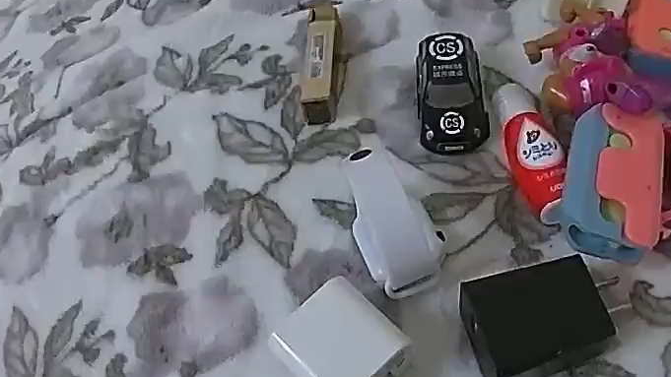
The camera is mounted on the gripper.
Which direction, left or right as seen in the image, should the red-and-white small bottle at pixel 536,161 be nudged to get it farther from the white curved gadget at pixel 399,241?

right

In a right-to-left scan of the image, is the red-and-white small bottle at pixel 536,161 met before or after the midpoint?

before

If each object's y is its pixel distance from the top edge of the image, which is farther from zero, the red-and-white small bottle at pixel 536,161 or the white curved gadget at pixel 399,241?

the white curved gadget

Moving the black toy car at pixel 453,121 which way, right or left, would make it less off-centre in the picture?

left

